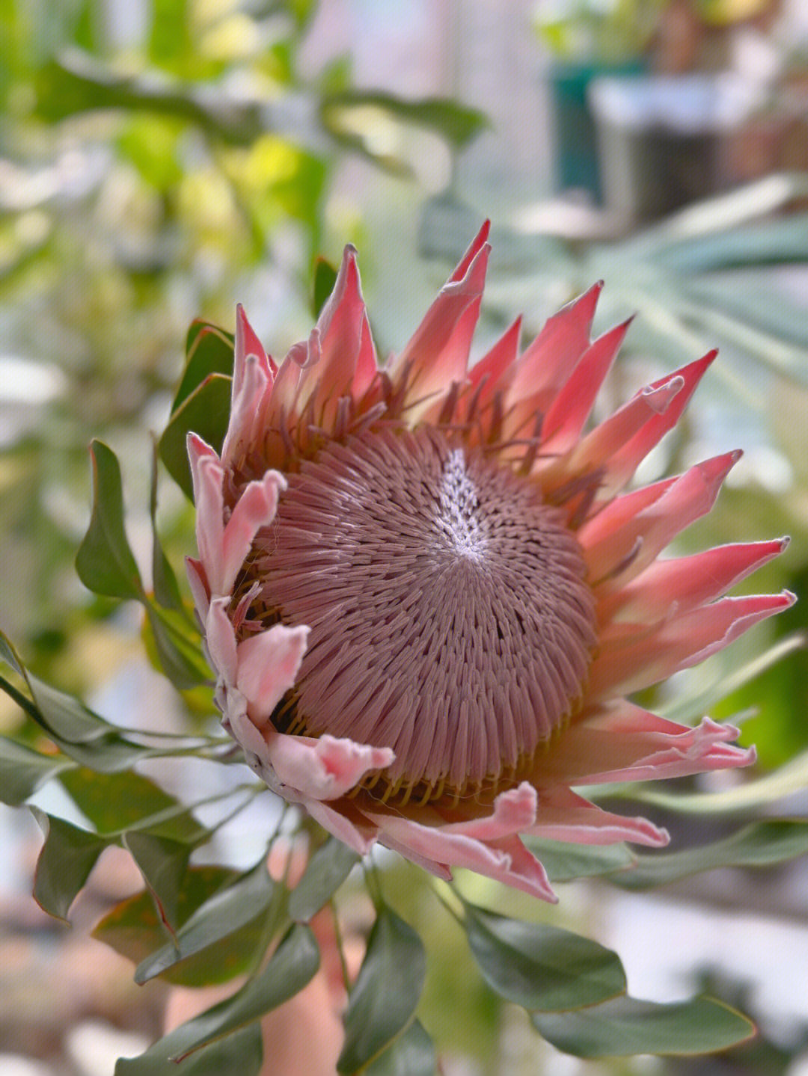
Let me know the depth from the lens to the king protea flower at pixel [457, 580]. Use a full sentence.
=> The depth of the king protea flower at pixel [457, 580] is 18.3 in.
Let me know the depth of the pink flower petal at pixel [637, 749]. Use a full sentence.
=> The depth of the pink flower petal at pixel [637, 749] is 18.4 in.
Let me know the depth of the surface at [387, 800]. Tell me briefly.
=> The depth of the surface at [387, 800] is 18.3 in.
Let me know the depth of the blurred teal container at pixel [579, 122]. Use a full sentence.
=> The depth of the blurred teal container at pixel [579, 122] is 50.7 in.
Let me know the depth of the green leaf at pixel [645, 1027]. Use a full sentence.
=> The depth of the green leaf at pixel [645, 1027] is 18.7 in.
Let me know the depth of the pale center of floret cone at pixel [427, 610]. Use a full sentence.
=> The depth of the pale center of floret cone at pixel [427, 610] is 18.1 in.
